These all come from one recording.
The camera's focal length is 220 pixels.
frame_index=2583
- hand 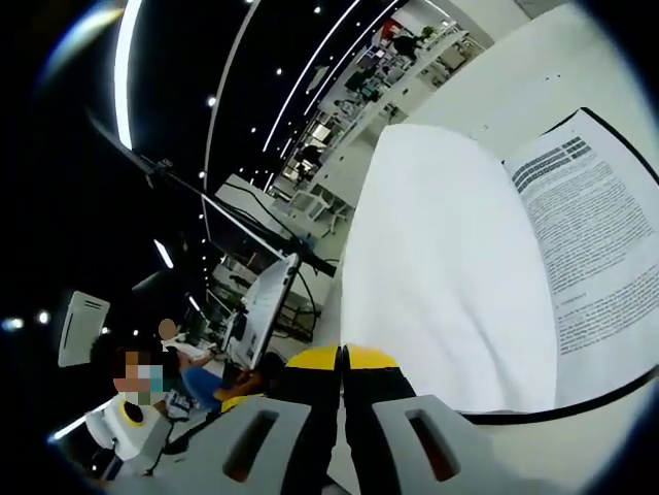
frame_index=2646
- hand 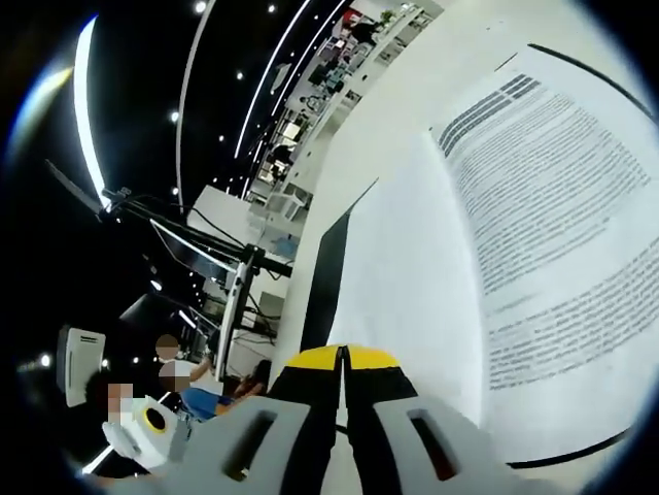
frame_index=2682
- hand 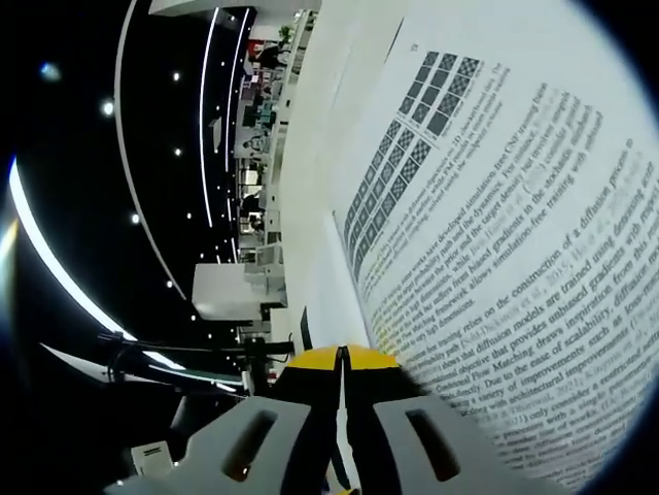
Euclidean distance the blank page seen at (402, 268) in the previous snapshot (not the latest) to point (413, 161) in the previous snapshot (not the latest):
12.8 centimetres
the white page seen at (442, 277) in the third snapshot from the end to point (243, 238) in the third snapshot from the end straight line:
40.8 centimetres
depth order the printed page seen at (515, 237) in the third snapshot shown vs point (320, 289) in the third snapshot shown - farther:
point (320, 289) in the third snapshot shown
